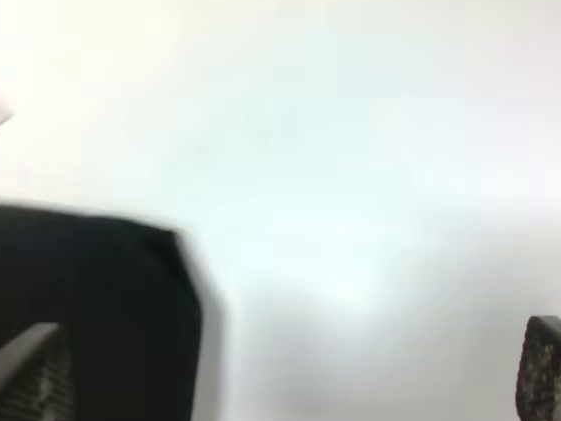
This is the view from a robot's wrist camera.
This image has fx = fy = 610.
the spot at 353,333 minus the shirt at 82,299 depth (centimeters) = 4.1
farther item, the spot at 48,227 vs the spot at 340,342 = spot at 340,342
camera depth of the spot at 56,283 (centimeters) = 23.7
distance from camera to the spot at 150,384 (centimeters) = 25.1
